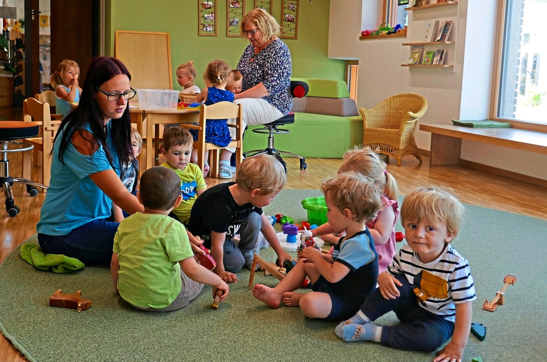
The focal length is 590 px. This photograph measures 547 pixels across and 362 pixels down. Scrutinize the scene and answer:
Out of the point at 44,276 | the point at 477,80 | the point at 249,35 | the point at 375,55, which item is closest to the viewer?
the point at 44,276

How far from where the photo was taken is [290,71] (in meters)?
4.99

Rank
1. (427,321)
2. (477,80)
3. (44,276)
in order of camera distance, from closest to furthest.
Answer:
(427,321) → (44,276) → (477,80)

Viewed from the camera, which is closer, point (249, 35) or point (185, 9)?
point (249, 35)

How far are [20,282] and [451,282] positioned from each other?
1634mm

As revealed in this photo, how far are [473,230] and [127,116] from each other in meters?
1.99

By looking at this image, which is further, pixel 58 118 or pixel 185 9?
pixel 185 9

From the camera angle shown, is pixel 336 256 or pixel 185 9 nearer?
pixel 336 256

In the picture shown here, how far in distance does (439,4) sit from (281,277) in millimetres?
4544

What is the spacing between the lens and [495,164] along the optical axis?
5.44m

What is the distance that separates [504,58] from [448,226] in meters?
4.64

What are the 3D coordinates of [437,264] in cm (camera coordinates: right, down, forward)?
(49, 25, 176)

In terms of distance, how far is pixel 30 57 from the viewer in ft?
37.8

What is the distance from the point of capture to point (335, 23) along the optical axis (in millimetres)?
8511

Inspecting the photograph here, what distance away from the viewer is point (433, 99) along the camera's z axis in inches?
246

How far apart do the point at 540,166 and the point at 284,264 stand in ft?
10.9

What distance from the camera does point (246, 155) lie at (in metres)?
5.79

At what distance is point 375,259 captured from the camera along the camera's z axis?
1935 mm

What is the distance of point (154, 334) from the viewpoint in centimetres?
188

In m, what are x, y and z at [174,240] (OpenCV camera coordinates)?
(-0.32, 0.20, 1.92)

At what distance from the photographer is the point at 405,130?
5.83m

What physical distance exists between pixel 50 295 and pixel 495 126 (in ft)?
14.8

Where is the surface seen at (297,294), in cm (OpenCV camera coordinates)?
(9, 41, 212)
